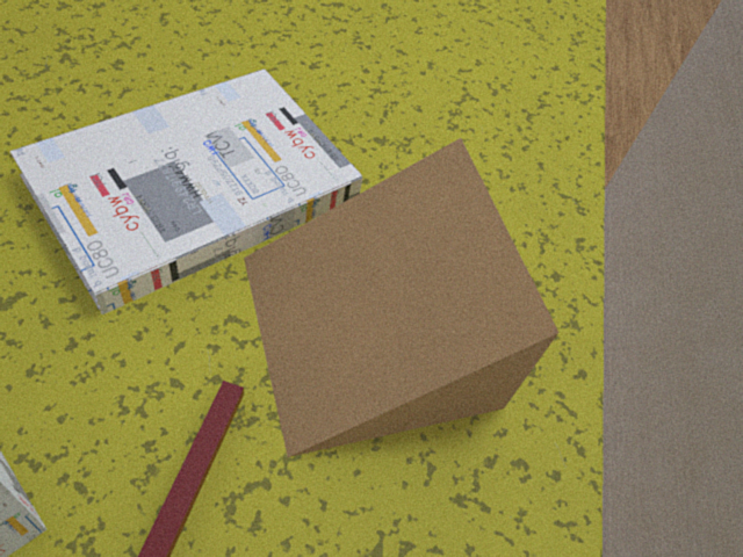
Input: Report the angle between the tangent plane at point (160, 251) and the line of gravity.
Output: 90°.
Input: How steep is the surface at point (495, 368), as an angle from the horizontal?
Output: 90°.
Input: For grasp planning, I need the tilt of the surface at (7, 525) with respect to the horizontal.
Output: 90°.
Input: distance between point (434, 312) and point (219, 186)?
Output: 169 millimetres.
